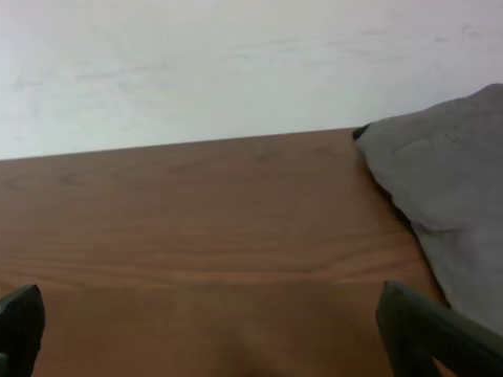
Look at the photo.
For alignment with the grey cloth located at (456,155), what lateral step should the arm take?
Answer:
right by 10.7 inches
distance camera the grey cloth
Answer:
~14.6 inches
